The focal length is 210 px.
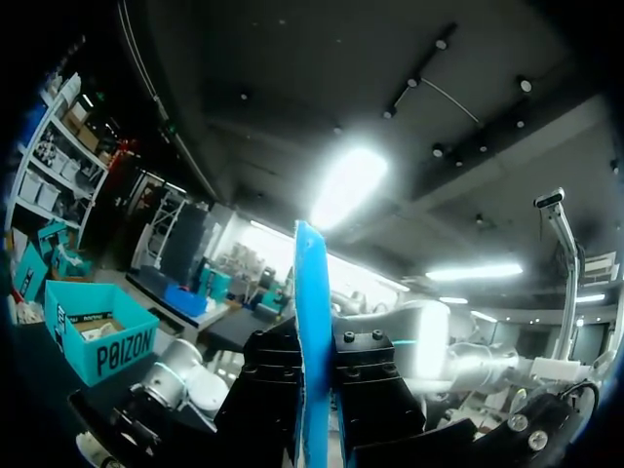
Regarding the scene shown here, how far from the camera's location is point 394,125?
2.09 meters

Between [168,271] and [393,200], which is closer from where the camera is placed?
[168,271]

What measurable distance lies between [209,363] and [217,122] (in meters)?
3.54

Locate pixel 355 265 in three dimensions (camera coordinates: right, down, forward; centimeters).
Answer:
(111.6, 75.6, 611.3)

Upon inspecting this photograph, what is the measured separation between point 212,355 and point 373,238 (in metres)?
4.90

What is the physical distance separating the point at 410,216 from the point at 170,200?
485.4cm

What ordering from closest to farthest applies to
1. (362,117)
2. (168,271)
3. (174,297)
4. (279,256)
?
1. (174,297)
2. (168,271)
3. (362,117)
4. (279,256)

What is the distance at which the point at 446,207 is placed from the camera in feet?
9.93

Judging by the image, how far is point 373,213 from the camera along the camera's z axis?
4146 millimetres

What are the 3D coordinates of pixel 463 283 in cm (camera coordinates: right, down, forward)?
(427.7, 125.6, 488.6)

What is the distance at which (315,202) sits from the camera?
16.368 ft

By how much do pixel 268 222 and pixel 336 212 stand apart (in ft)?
11.12

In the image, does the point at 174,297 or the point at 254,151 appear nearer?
the point at 174,297

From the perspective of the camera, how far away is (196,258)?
5.338ft

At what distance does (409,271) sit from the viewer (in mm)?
5985

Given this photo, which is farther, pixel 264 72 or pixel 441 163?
pixel 441 163

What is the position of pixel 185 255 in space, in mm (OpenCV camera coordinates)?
(-1180, 137, 1562)

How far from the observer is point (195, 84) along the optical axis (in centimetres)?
205.6

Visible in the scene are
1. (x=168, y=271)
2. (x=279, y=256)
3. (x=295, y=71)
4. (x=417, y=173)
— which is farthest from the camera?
(x=279, y=256)

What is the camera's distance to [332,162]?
3.16 metres

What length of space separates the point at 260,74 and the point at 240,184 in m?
4.28

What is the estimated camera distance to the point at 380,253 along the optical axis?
6128 mm

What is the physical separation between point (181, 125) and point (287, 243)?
15.235 ft
